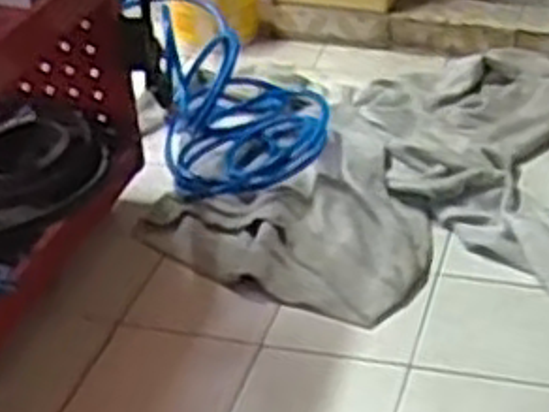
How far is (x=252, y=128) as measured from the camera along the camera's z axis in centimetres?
200.9

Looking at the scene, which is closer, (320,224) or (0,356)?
(0,356)

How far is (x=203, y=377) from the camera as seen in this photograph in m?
1.519

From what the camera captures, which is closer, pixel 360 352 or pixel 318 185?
pixel 360 352

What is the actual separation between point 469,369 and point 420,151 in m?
0.518

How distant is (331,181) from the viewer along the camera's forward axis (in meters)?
1.864

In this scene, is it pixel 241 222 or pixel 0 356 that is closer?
pixel 0 356

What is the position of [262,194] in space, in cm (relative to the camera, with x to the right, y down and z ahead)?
(-1.9, -1.8, 183.5)

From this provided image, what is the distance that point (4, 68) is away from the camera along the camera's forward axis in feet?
5.969

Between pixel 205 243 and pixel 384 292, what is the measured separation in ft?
0.976

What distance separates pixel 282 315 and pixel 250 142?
1.518 ft

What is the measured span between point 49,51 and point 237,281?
0.481 m

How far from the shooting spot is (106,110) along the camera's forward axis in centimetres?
183.6

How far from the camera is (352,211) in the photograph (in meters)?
1.797

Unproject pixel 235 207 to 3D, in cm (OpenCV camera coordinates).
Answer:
(-6.0, 0.3, 182.1)

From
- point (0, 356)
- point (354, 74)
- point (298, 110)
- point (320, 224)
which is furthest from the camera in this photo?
point (354, 74)

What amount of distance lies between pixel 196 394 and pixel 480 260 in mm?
482

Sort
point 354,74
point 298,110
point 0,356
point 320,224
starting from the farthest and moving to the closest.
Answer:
point 354,74 > point 298,110 > point 320,224 > point 0,356

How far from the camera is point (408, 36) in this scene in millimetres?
2357

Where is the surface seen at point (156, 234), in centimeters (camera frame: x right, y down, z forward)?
(-17.8, 4.3, 177.7)

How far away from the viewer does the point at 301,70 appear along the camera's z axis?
226.1 centimetres

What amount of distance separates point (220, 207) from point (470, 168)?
0.411 metres

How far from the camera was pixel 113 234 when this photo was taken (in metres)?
1.839
